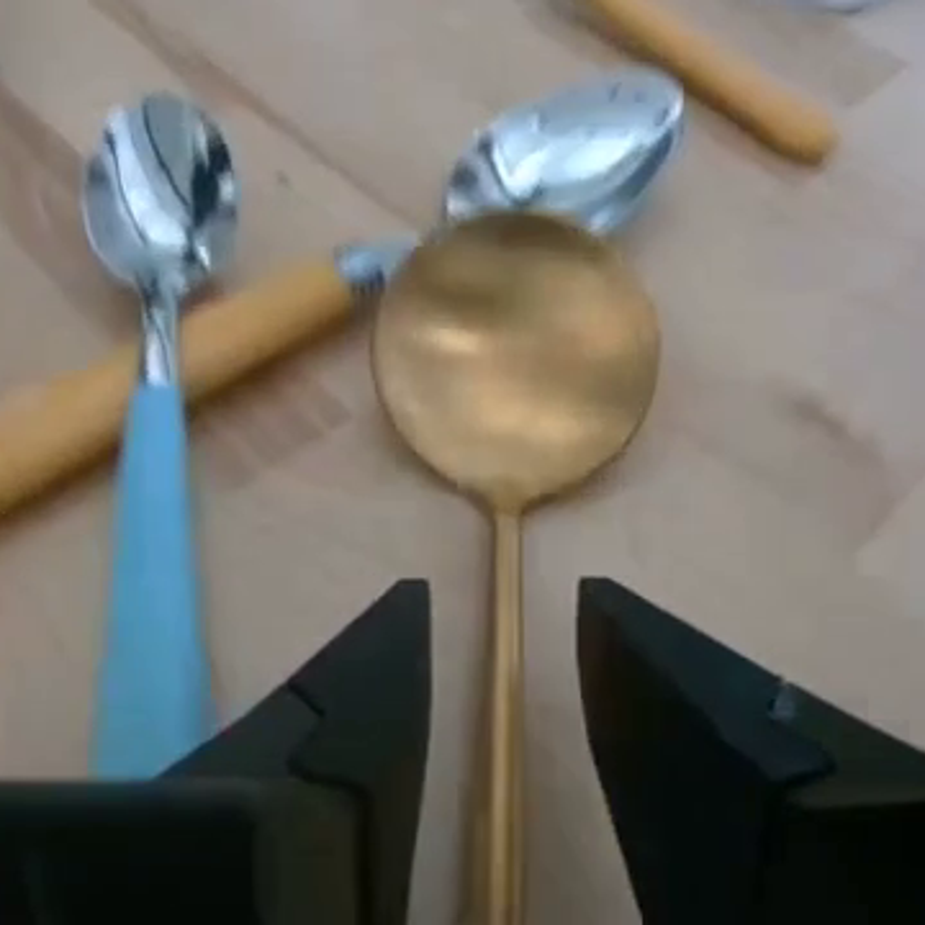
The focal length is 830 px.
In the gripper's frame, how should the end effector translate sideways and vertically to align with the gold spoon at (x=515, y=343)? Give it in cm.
It's 0.5 cm to the right and 2.3 cm up.

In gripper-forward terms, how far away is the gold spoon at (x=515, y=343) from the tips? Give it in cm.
5.1 cm from the fingertips.

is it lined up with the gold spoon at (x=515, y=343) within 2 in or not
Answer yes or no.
yes

